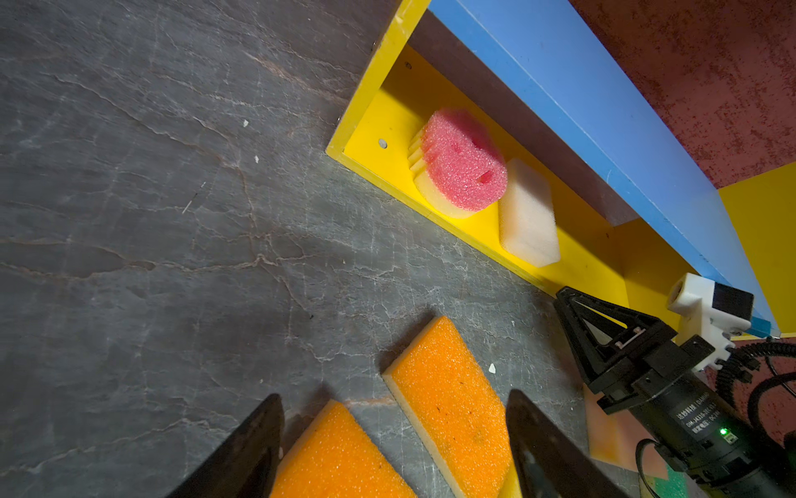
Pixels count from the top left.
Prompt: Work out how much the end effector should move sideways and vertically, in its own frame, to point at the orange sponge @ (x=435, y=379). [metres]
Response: right 0.031 metres, down 0.087 metres

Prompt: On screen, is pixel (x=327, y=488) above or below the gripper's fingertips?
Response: below

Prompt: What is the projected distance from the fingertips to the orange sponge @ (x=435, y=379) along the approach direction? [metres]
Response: approximately 0.083 metres

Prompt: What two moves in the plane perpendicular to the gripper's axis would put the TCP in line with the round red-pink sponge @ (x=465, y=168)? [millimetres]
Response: right 68 millimetres, up 32 millimetres

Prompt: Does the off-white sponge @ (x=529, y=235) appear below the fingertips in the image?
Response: nope

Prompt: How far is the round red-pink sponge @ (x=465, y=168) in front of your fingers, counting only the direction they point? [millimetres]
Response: approximately 199 millimetres

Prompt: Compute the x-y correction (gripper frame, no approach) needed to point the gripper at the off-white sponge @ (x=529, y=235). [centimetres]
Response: right 14.7 centimetres, down 3.7 centimetres

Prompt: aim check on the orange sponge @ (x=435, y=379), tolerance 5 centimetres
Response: nope

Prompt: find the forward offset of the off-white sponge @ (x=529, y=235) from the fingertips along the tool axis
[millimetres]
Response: approximately 212 millimetres

